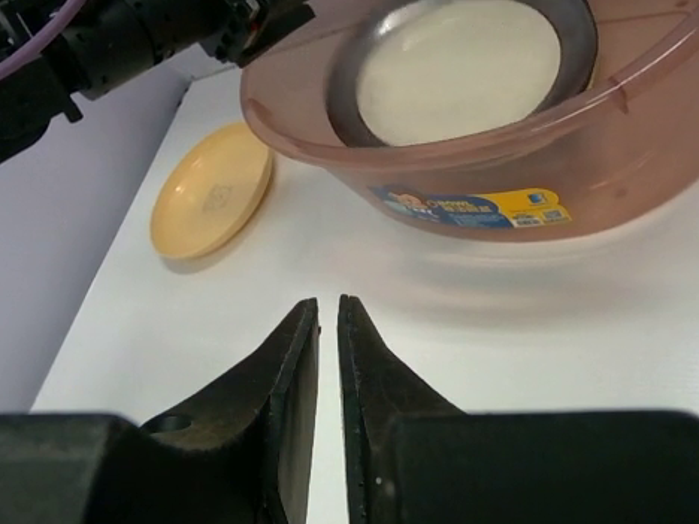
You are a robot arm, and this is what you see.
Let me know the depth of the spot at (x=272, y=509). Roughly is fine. Approx. 6 cm.
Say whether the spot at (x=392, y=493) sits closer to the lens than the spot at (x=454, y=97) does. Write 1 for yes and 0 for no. 1
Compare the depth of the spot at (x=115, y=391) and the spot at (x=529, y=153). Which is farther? The spot at (x=115, y=391).
